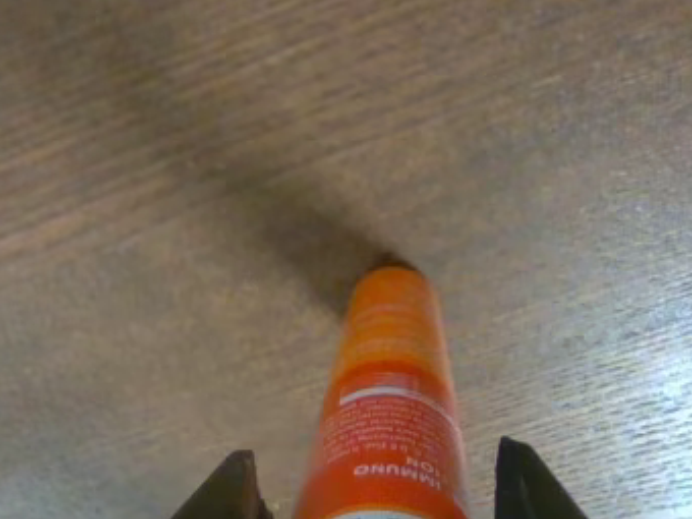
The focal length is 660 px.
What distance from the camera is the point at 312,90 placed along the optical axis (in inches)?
7.42

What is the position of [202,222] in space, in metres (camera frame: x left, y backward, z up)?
(0.043, -0.201, 0.011)

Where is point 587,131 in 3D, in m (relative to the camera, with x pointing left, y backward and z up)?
(-0.069, -0.187, 0.037)

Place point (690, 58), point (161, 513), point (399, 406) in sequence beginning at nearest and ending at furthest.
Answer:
1. point (399, 406)
2. point (690, 58)
3. point (161, 513)

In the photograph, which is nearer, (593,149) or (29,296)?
(593,149)

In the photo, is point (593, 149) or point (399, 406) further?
point (593, 149)

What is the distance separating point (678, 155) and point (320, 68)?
0.106m

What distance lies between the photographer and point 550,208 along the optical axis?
194 mm

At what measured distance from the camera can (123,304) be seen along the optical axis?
0.687ft

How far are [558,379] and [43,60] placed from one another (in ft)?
0.601

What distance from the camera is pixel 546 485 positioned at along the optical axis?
8.0 cm

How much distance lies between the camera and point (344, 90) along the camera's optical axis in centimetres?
18.8

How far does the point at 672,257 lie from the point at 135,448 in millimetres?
182

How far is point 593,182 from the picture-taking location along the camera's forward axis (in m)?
0.191

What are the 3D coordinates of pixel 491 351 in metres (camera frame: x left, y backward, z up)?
(-0.046, -0.207, -0.029)

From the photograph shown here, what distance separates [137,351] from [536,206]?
0.133 meters

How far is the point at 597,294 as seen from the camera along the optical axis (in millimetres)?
200

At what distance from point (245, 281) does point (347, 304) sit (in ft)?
0.106

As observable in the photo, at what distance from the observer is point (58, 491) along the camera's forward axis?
0.229 m

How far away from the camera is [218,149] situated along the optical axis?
0.638 ft

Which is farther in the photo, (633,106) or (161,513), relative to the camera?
(161,513)

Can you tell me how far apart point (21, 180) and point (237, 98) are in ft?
0.235

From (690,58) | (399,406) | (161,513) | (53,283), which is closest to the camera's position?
(399,406)
